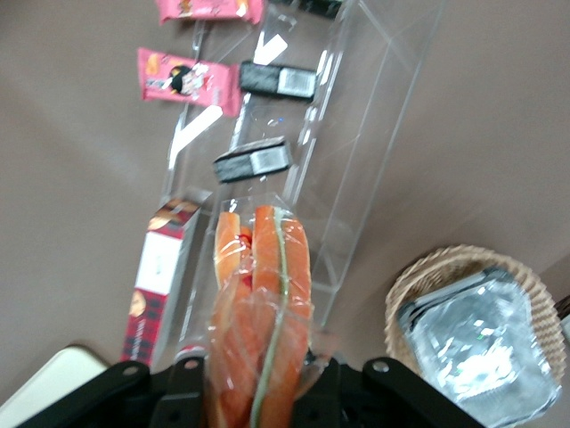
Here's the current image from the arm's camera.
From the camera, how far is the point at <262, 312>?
124 mm, roughly.

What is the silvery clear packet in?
A round woven basket

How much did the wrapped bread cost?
Can't tell from the photo

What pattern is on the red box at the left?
It has a dark red and black plaid pattern.

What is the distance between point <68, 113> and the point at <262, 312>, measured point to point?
My estimate is 485 mm.

